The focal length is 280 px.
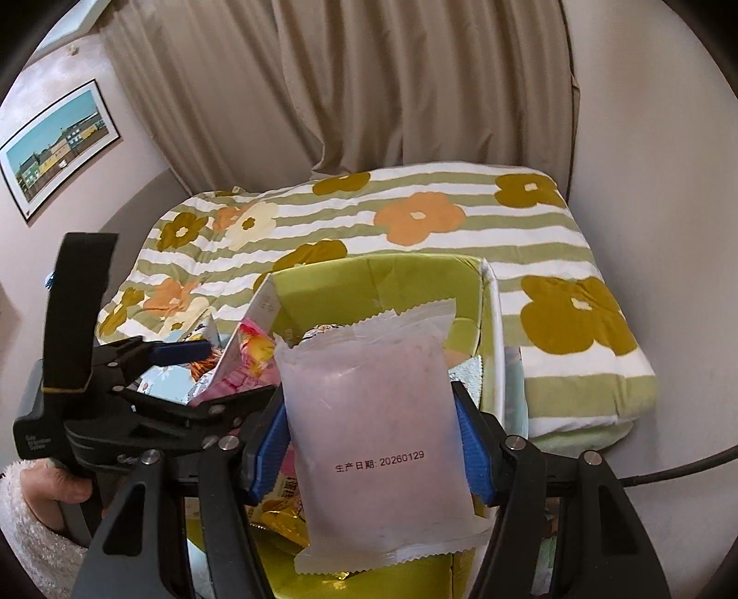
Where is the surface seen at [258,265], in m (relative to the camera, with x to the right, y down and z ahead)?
(-0.381, -0.173, 0.910)

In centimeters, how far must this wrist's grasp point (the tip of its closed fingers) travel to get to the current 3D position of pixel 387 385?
3.7

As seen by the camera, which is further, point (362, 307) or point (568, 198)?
point (568, 198)

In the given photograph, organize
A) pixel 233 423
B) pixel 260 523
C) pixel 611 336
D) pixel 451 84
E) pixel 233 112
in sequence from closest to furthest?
pixel 233 423 < pixel 260 523 < pixel 611 336 < pixel 451 84 < pixel 233 112

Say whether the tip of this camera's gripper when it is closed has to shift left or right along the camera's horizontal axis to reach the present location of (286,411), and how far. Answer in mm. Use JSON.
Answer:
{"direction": "left", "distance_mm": 32}

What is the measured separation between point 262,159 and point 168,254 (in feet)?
2.382

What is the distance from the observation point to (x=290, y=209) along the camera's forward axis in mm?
1092

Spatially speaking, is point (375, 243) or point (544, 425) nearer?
point (544, 425)

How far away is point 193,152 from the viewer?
123.1 centimetres

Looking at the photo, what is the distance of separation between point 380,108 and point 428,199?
0.546 m

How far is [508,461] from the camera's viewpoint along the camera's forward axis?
6.8cm

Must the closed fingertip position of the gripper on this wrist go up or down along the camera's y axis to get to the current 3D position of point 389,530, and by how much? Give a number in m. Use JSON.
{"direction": "down", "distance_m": 0.038}

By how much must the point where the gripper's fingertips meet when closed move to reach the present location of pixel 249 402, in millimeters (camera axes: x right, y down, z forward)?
(-65, 10, 8)

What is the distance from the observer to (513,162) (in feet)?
3.408

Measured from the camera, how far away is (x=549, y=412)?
384 mm

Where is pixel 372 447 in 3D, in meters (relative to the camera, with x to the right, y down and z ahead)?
(0.001, 0.043, 0.086)

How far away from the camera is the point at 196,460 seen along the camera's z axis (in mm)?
67

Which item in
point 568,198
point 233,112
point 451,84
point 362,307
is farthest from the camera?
point 233,112

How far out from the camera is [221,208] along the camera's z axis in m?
1.289

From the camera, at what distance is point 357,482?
0.083 meters

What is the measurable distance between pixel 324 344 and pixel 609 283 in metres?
0.995

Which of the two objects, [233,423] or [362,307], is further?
[362,307]

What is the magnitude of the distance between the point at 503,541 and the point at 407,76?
1278mm

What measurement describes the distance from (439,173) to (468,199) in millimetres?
206

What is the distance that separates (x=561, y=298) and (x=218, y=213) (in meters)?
1.503

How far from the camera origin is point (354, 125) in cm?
104.9

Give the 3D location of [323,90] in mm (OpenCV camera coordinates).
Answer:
(-201, -972, 921)
